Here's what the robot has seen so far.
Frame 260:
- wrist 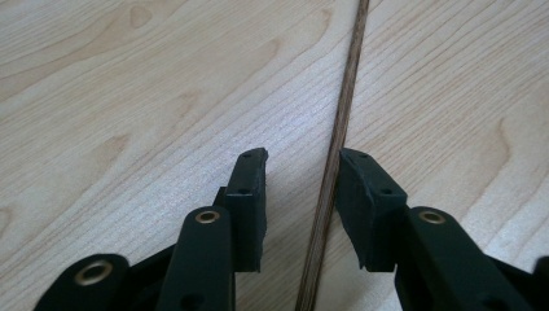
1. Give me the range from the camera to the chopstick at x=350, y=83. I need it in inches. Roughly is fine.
5 in.
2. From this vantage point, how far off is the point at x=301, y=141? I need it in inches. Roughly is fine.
5 in.
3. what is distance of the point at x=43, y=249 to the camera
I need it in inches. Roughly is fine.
4 in.
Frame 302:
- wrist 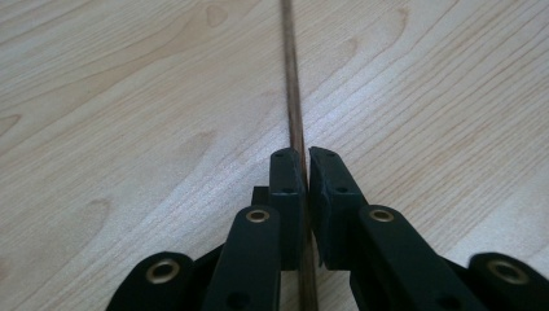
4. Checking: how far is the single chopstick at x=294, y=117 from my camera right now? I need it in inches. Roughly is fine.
5 in.
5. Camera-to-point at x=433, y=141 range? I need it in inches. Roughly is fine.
5 in.
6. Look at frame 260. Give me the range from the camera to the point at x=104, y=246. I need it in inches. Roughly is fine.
4 in.
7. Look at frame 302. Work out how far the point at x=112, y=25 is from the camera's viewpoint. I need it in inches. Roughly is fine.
6 in.
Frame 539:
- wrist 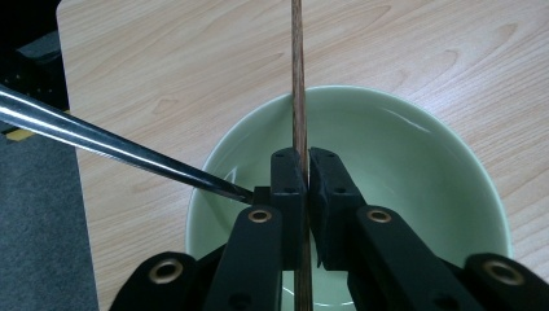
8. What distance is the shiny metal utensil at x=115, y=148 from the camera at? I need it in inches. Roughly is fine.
4 in.
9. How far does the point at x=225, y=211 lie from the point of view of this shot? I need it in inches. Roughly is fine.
5 in.
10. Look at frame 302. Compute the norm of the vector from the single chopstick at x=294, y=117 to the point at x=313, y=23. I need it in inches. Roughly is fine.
2 in.
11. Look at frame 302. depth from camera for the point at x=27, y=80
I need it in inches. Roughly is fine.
5 in.
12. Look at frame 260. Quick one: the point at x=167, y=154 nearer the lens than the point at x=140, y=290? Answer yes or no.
No.
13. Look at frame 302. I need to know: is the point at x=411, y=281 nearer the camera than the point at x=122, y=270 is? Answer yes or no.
Yes.
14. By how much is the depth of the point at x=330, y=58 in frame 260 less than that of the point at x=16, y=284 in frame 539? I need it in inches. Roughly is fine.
27 in.
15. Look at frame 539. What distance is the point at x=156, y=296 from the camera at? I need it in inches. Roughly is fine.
2 in.
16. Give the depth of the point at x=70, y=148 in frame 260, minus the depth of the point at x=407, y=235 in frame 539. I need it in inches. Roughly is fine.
2 in.
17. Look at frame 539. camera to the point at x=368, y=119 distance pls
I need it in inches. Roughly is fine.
5 in.
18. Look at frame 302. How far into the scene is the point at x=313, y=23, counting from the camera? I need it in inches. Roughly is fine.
6 in.
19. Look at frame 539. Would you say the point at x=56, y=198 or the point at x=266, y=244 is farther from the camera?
The point at x=56, y=198.
